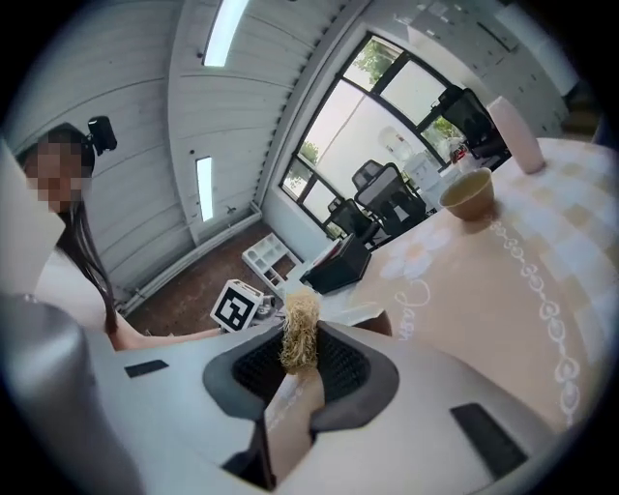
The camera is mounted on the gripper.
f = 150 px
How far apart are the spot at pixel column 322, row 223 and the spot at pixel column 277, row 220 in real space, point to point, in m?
around 1.199 meters
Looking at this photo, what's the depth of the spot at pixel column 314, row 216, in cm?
around 338.8 centimeters
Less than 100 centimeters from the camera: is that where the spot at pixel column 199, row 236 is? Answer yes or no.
no
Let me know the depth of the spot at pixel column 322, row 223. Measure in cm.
around 337.7 centimeters
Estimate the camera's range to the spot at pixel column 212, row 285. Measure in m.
around 2.705 meters
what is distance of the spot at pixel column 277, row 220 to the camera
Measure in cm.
around 371.7 centimeters
